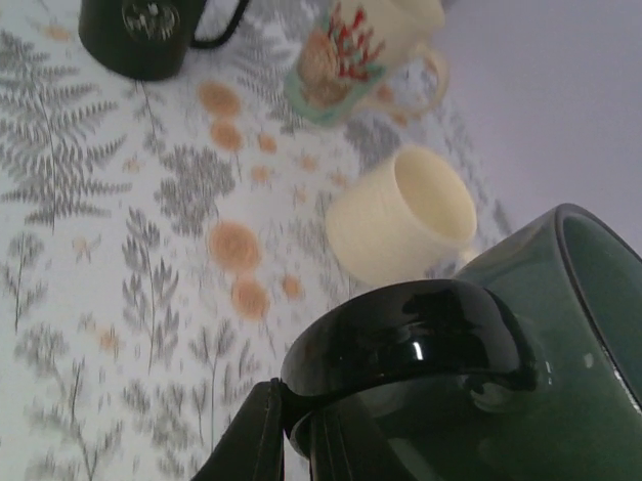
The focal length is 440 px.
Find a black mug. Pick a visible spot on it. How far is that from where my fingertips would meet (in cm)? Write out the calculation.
Where the fingertips would meet: pixel (304, 405), depth ≈ 9.5 cm
Black mug: pixel (135, 31), depth ≈ 30.9 cm
Forward = object depth − fingertip depth = 30.9 − 9.5 = 21.4 cm
Right of the fingertips ≈ -11.5 cm
Down from the fingertips ≈ -18.9 cm
Distance = √(forward² + right² + down²) = √(21.4² + (-11.5)² + (-18.9)²) = 30.8 cm
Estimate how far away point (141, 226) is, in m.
0.296
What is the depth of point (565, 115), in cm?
50.2
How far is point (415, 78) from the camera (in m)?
0.604
